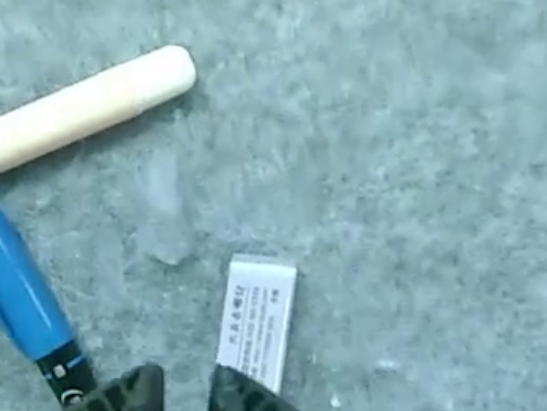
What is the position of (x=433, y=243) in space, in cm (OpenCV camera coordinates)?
(3.8, 0.9, 17.4)

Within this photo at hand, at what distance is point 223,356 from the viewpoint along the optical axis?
0.16 metres

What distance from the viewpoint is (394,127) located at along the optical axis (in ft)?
0.57

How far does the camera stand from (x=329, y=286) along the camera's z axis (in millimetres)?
175

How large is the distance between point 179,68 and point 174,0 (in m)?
0.02

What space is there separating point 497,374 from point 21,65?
13.9cm

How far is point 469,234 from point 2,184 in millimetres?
116

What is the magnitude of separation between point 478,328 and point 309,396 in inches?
1.74

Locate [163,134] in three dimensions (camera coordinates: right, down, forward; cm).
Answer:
(-2.7, -1.8, 17.3)

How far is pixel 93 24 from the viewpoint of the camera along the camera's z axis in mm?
173

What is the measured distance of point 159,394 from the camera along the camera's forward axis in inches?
4.69

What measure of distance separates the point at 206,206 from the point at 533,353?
3.43 inches

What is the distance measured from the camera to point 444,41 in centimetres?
17.2

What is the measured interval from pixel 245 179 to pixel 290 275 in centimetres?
2.8

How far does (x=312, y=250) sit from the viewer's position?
17.4cm

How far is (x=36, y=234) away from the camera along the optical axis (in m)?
0.17

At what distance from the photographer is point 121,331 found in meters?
0.18

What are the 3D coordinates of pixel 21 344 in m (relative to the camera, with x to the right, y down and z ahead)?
(-0.062, 0.034, 0.169)
